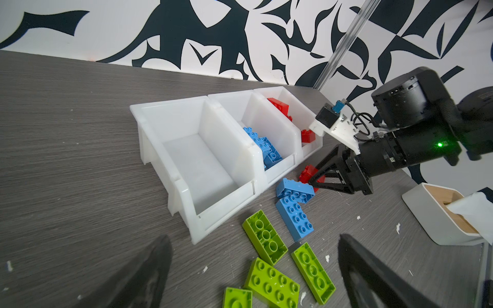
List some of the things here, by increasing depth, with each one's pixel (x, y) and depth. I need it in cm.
green toy brick: [267, 284]; 20.8 cm
green toy brick: [270, 247]; 23.6 cm
green toy brick: [322, 287]; 23.9 cm
blue toy brick: [296, 221]; 27.9 cm
white box: [209, 169]; 30.7 cm
blue toy brick: [302, 193]; 31.3 cm
blue toy brick: [265, 147]; 32.6 cm
blue toy brick: [273, 158]; 35.3 cm
white plastic bin: [248, 108]; 40.5 cm
white box: [427, 202]; 42.4 cm

